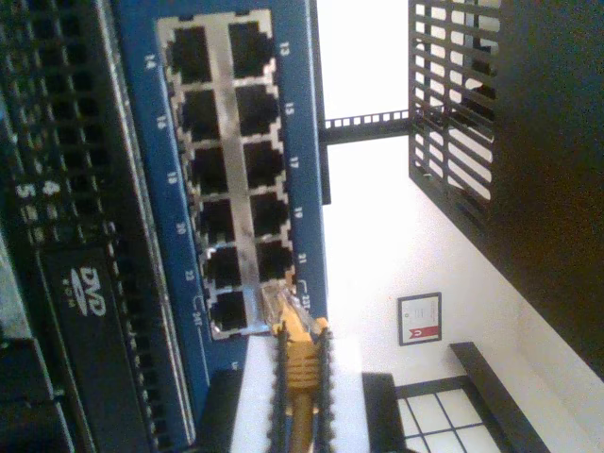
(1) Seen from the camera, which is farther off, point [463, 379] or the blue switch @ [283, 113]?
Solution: point [463, 379]
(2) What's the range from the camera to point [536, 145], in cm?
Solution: ~34.7 centimeters
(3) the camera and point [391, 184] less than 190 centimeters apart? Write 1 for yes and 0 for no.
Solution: 0
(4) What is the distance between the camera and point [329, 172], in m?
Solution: ~2.792 meters
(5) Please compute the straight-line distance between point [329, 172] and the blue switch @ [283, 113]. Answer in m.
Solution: ~2.661 meters
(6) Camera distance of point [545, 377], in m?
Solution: ~3.352 meters
